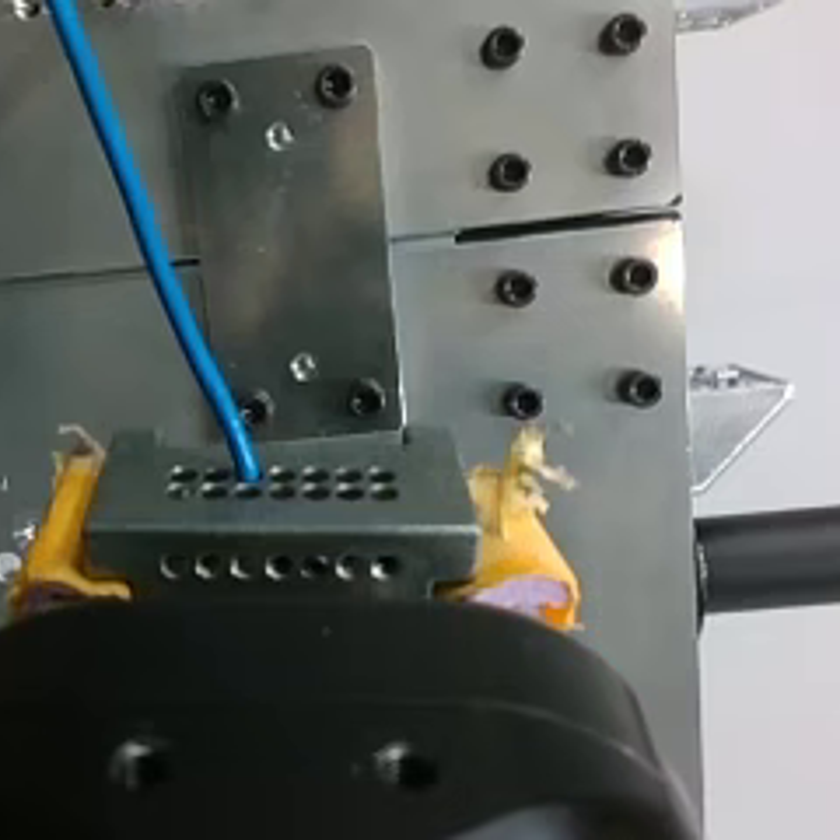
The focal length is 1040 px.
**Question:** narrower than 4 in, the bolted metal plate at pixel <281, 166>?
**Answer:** yes

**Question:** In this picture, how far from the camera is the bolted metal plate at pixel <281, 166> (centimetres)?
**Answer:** Depth: 27.3 cm.

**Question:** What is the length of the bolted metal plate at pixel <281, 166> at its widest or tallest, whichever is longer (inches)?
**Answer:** It comes to about 3.9 in.

